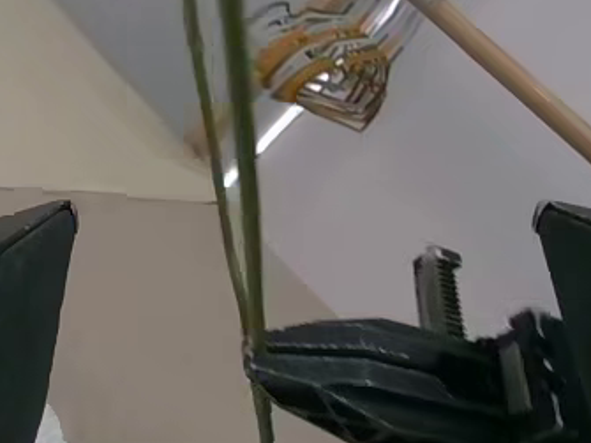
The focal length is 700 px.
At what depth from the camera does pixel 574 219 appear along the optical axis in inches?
4.07

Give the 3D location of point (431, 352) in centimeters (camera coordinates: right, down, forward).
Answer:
(3.5, 3.4, 18.5)

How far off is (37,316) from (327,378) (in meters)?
0.093

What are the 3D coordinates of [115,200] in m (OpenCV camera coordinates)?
(-0.146, -0.017, 0.558)

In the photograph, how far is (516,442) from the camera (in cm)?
18.2

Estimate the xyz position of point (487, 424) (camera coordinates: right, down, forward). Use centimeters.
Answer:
(4.9, 5.2, 18.4)

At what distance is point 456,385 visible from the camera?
18.5 cm

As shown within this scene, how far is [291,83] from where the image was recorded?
69.6 cm

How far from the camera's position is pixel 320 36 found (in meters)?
0.753

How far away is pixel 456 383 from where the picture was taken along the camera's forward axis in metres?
0.186

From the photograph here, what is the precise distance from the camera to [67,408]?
318 millimetres

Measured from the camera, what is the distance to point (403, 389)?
0.175 m

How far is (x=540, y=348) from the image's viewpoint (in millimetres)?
188
